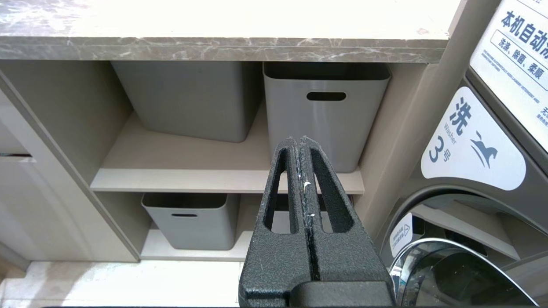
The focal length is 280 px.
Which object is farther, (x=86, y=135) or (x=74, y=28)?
(x=86, y=135)

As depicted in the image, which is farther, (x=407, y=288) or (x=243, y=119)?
(x=243, y=119)

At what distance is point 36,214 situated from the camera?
801 mm

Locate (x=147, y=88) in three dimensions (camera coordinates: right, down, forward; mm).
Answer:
(-333, -172, 749)

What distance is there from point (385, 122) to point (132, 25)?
495 mm

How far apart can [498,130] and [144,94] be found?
0.761m

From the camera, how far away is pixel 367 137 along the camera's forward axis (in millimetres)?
683

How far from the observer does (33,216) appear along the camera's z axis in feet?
2.652

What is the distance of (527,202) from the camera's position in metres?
0.267

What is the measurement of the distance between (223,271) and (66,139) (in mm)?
666

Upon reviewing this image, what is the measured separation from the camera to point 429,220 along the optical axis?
1.459 feet

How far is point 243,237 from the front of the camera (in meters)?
1.093

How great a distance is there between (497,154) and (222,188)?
0.588m

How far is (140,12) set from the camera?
0.461 metres

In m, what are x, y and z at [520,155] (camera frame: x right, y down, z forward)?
(0.238, 0.002, 0.274)

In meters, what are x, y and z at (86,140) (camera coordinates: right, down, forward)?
(-0.482, -0.034, 0.725)

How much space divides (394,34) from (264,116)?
581mm

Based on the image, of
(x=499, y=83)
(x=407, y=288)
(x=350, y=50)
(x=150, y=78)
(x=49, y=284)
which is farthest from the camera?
(x=49, y=284)

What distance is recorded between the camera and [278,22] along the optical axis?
0.436m

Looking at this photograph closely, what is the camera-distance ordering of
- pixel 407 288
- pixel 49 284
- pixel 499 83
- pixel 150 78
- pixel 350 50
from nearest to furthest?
pixel 499 83 < pixel 350 50 < pixel 407 288 < pixel 150 78 < pixel 49 284

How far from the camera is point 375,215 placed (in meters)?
0.731

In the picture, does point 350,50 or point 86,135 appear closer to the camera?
point 350,50

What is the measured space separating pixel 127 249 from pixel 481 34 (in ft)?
3.565
